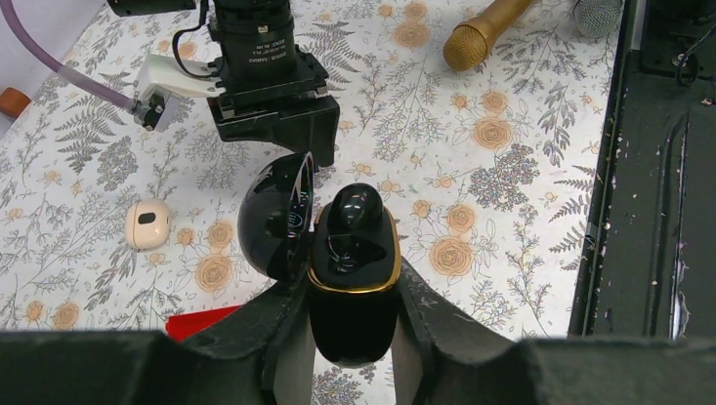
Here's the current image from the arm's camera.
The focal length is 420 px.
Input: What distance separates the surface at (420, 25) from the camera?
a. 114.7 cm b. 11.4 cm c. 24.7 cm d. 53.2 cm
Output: d
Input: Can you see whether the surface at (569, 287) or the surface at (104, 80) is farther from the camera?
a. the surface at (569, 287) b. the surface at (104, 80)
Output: b
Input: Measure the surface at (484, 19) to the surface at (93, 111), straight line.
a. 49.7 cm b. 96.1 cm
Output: a
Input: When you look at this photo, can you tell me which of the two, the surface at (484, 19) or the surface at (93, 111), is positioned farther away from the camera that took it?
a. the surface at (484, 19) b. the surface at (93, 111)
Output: b
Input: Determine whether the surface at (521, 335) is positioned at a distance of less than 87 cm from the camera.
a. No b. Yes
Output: b
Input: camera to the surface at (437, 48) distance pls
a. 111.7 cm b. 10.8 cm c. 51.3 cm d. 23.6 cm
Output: c
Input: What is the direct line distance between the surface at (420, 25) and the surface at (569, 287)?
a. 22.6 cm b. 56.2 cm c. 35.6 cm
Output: c
